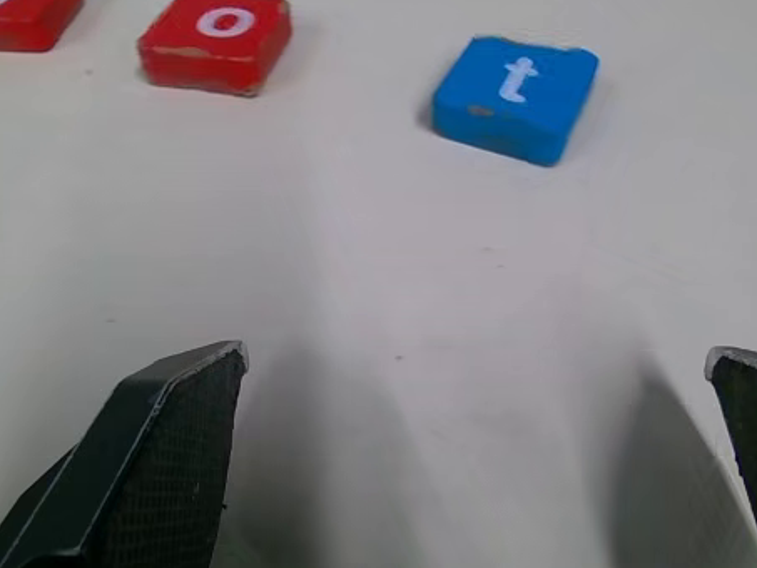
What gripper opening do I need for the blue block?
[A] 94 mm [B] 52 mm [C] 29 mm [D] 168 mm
C
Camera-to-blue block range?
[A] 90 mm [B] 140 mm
B
